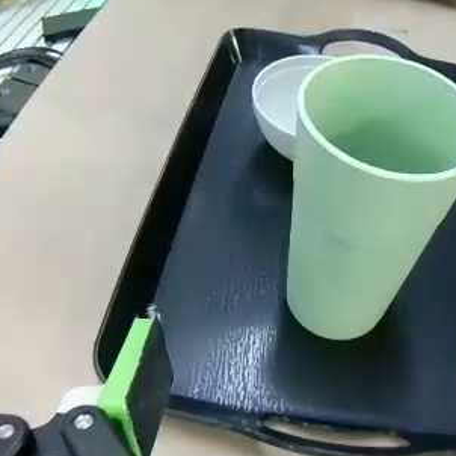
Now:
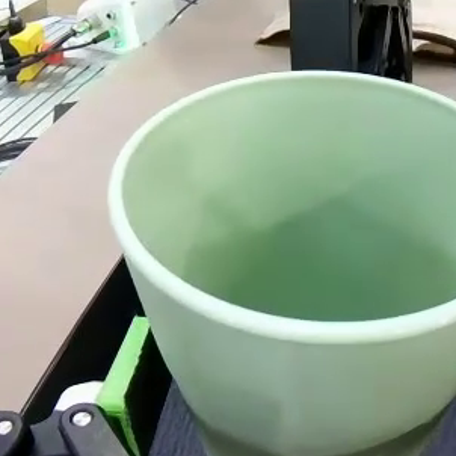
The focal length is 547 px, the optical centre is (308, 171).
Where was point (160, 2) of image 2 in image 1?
out of view
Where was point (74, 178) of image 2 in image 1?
[112, 78]
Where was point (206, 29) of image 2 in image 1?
out of view
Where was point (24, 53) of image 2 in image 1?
out of view
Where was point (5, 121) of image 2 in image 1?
out of view
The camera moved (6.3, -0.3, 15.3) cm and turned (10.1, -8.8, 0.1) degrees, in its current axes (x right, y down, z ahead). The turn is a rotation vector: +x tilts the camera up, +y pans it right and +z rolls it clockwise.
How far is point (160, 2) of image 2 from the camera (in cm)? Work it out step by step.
Match in image 1: out of view, so can't triangulate
Depth by eye: about 89.1 cm
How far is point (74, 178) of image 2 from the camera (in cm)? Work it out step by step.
Match in image 1: (112, 78)
Lens distortion: too large to triangulate
Depth by eye: about 38.2 cm
